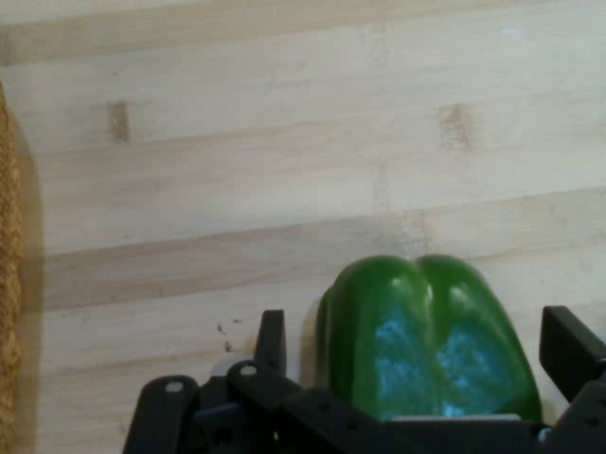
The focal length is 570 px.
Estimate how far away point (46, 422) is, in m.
0.223
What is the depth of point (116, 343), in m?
0.233
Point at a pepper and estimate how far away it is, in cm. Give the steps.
Pixel: (418, 340)
Edges: (316, 338), (517, 338)
Apparent span = 517 − 316 = 201 px
Real span ≈ 6.7 cm
Distance from the camera = focal length × real span / apparent span = 570 × 6.7 / 201 = 19.0 cm
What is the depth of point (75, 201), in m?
0.254
